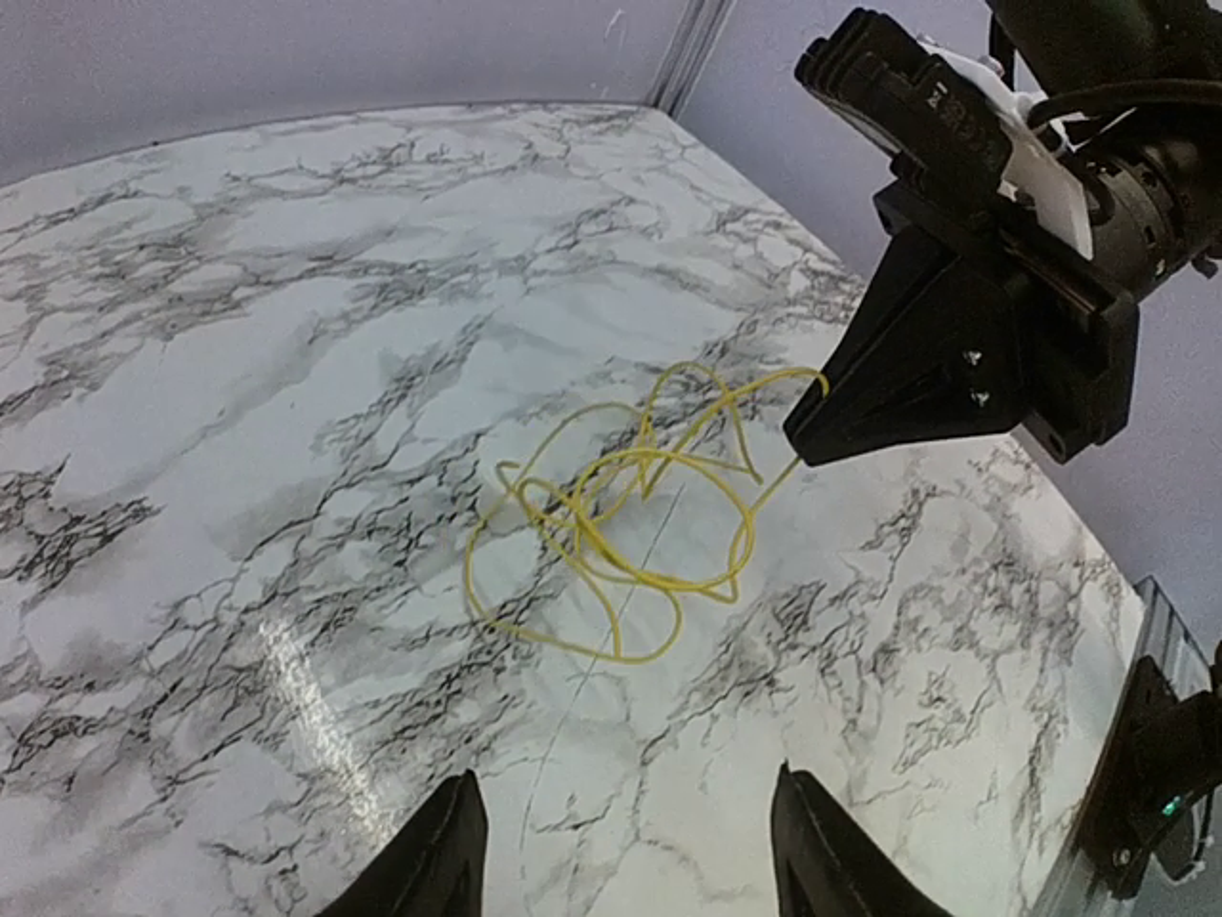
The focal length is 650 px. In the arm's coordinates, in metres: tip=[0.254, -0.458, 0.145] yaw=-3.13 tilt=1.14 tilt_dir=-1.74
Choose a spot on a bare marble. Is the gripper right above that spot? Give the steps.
Bare marble: at (281, 335)
Going straight down, the gripper lands at: (493, 856)
Gap right in the picture ~ -0.132 m
Gap up in the picture ~ 0.217 m
Picture right, in the arm's axes = (cos(yaw), sin(yaw)) = (cos(-3.13), sin(-3.13)) = (-1.000, -0.012)
Picture up, in the arm's axes = (-sin(yaw), cos(yaw)) = (0.012, -1.000)
Move = gap right * picture right + gap up * picture up = -0.132 * (-1.000, -0.012) + 0.217 * (0.012, -1.000) = (0.135, -0.215) m
New position = tip + move = (0.254, -0.458) + (0.135, -0.215) = (0.389, -0.673) m
Length of the move = sqrt(0.135**2 + (-0.215)**2) = 0.254 m
Lined up (within 0.02 m)? 0.254 >= 0.02, so no
